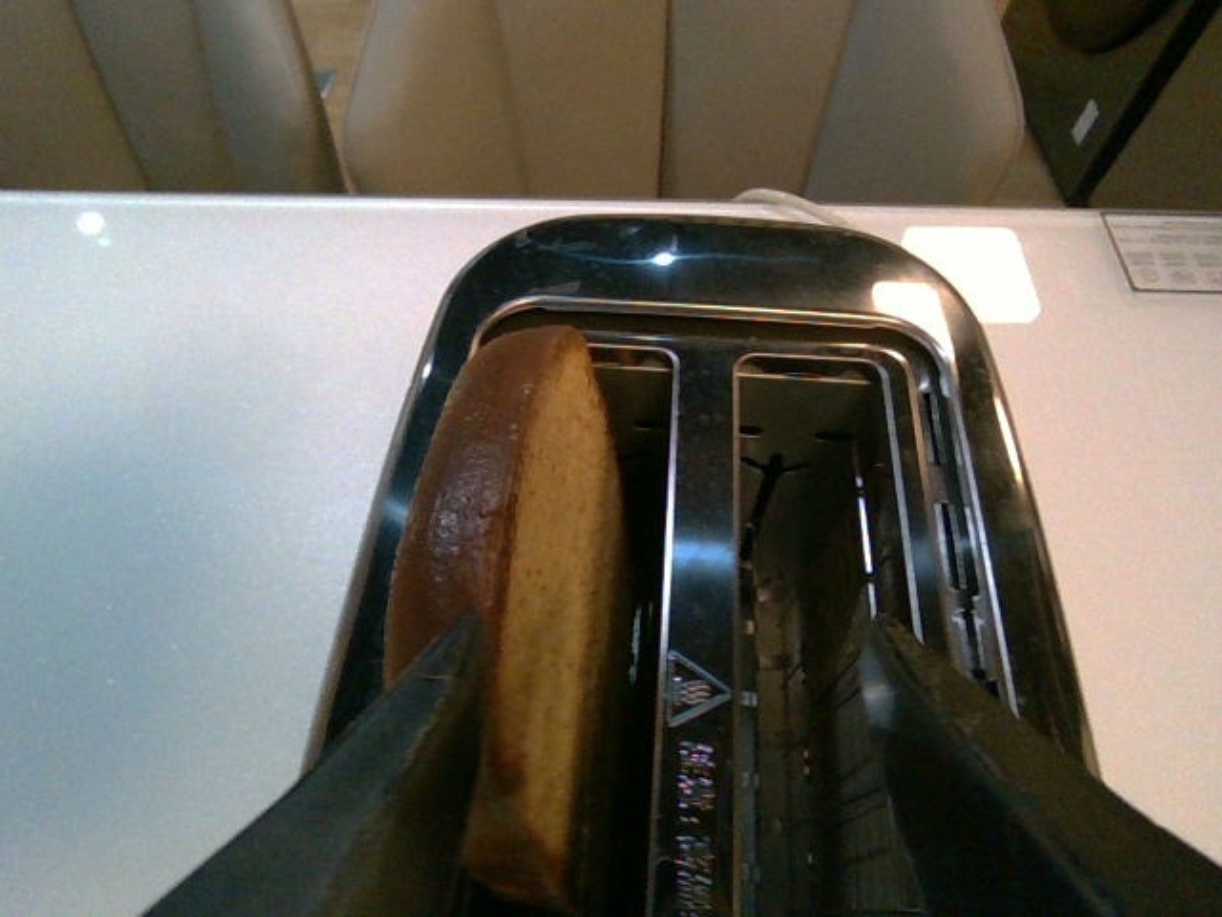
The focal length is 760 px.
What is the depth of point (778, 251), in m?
0.210
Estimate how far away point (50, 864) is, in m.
0.305
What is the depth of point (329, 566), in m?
0.372
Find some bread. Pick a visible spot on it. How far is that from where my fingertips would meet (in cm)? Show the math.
Where the fingertips would meet: at (670, 638), depth ≈ 10.0 cm
Bread: at (526, 575), depth ≈ 12.6 cm
Forward = object depth - fingertip depth = 12.6 - 10.0 = 2.6 cm
Right of the fingertips ≈ -2.2 cm
Down from the fingertips ≈ -0.5 cm
Total distance = sqrt(forward^2 + right^2 + down^2) = sqrt(2.6^2 + (-2.2)^2 + (-0.5)^2) = 3.4 cm
